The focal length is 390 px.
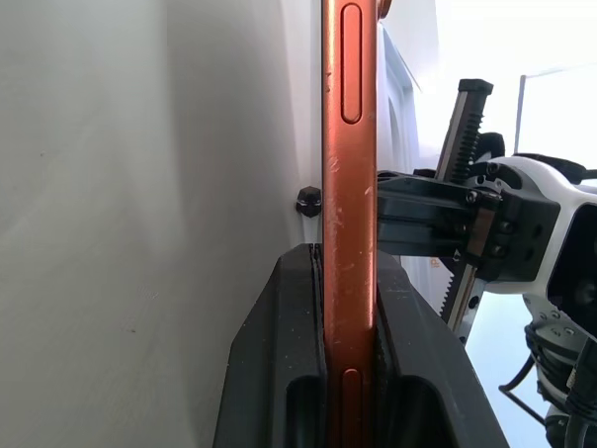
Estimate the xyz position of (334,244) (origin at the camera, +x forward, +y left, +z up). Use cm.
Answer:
(6.3, -0.6, -0.3)

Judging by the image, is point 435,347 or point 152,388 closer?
point 435,347

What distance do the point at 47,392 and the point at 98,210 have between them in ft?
0.115

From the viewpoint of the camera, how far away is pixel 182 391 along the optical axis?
89mm

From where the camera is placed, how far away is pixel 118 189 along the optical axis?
8.3 cm

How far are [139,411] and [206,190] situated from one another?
0.055 m

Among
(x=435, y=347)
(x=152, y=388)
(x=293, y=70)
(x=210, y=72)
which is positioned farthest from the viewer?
(x=293, y=70)

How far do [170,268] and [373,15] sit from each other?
0.068 metres

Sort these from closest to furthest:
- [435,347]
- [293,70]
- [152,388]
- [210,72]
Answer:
[435,347], [152,388], [210,72], [293,70]

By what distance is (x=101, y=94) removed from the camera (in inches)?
3.20

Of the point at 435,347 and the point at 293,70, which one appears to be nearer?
the point at 435,347

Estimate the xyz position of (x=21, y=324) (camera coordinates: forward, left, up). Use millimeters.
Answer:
(66, 48, -18)

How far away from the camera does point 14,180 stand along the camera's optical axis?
0.218 ft

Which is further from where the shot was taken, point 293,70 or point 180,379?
point 293,70

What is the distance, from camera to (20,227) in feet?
0.219

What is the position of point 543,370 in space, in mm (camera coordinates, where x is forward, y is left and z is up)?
(279, -176, -106)

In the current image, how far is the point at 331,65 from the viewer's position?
0.214ft

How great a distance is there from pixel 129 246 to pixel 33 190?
0.022 metres

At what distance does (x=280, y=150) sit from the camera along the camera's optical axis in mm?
149

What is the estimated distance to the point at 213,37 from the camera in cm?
11.7

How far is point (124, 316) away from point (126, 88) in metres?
0.051

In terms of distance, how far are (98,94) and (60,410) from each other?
6.3 centimetres

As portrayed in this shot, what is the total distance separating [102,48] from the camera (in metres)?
0.082
